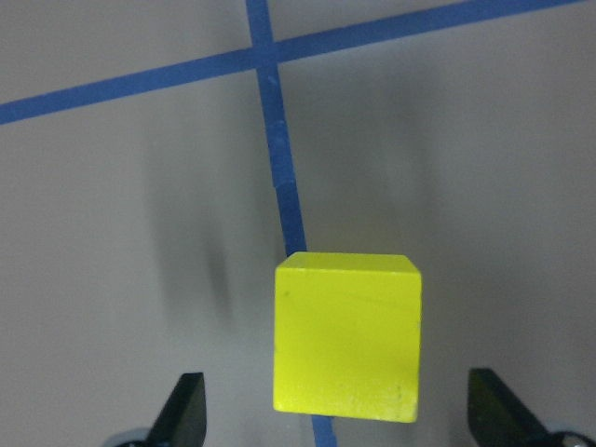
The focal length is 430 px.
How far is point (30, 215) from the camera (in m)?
0.212
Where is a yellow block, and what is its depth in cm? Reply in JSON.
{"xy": [348, 309], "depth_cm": 14.4}
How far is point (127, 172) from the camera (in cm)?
20.5
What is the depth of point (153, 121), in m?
0.202
